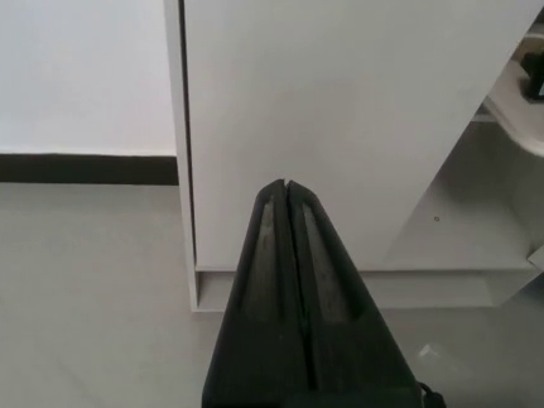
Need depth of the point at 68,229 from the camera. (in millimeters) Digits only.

637

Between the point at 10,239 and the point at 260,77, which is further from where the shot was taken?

point at 10,239

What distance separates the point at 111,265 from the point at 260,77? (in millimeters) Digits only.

439

